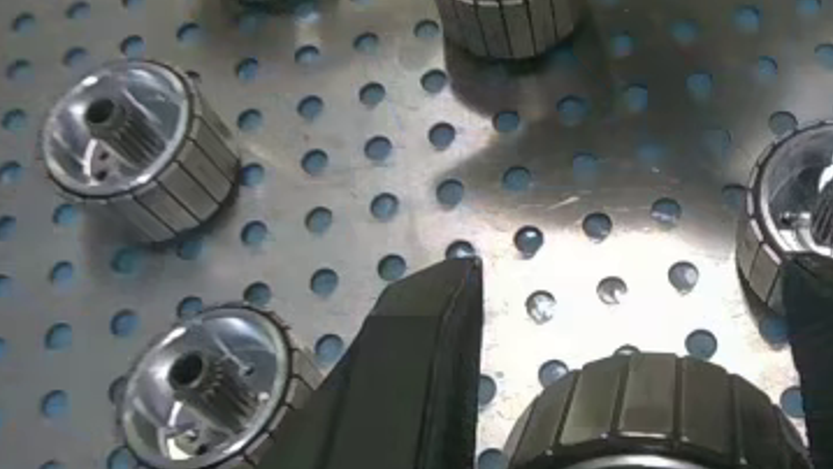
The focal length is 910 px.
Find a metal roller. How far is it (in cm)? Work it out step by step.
Location: (135, 147)
Edges: (84, 80), (194, 226)
Apparent size = √((194 − 84)² + (226 − 80)²) = 183 px
Actual size ≈ 3.9 cm
Distance = focal length × actual size ÷ apparent size = 910 × 3.9 ÷ 183 = 19.4 cm
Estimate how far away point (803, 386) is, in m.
0.100
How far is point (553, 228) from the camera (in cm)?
19.6
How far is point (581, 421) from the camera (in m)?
0.086
